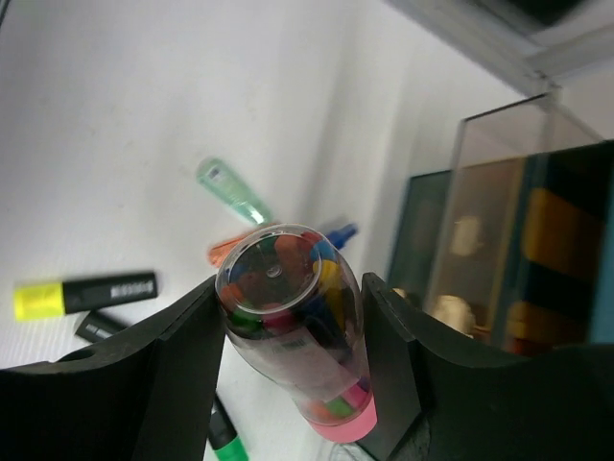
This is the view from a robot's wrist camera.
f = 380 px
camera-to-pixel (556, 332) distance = 0.366 m.
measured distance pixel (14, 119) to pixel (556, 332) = 0.516 m.
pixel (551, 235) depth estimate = 0.361 m.
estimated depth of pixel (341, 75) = 0.436 m.
